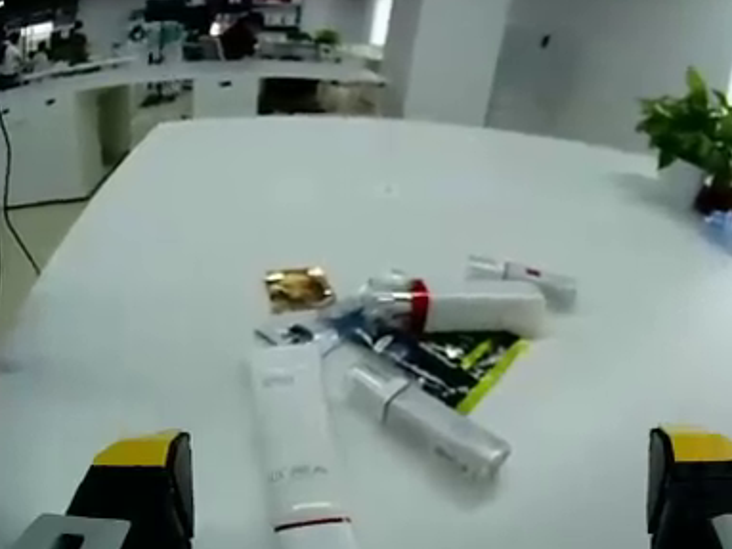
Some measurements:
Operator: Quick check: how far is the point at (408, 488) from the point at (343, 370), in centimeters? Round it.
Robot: 11 cm
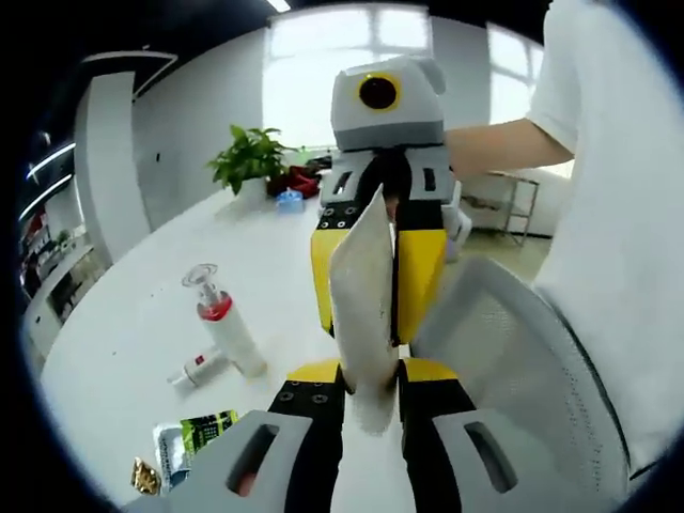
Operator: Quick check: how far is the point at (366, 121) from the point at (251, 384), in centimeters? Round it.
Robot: 32 cm
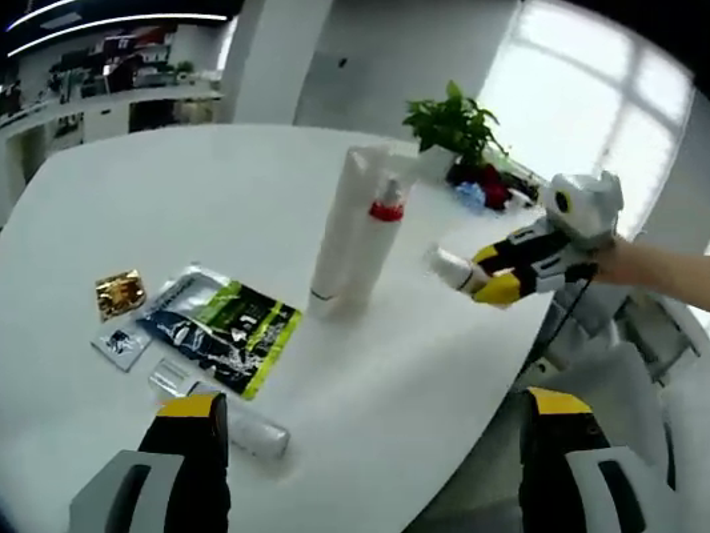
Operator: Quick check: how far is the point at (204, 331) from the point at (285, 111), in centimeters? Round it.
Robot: 294 cm
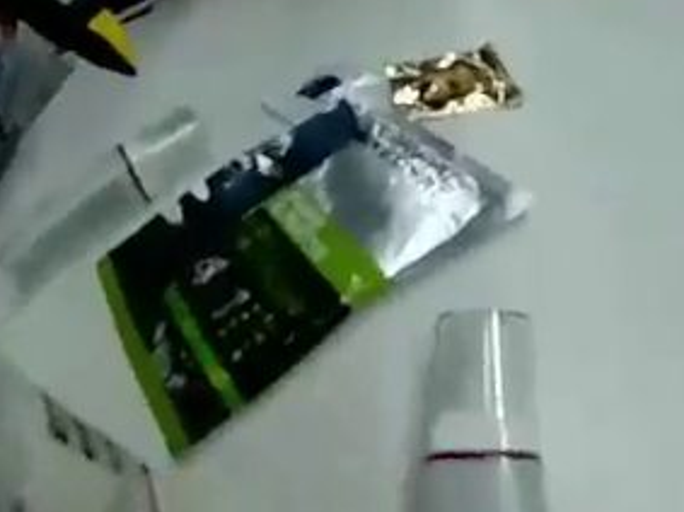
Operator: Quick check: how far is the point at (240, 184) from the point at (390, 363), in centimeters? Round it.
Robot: 12 cm
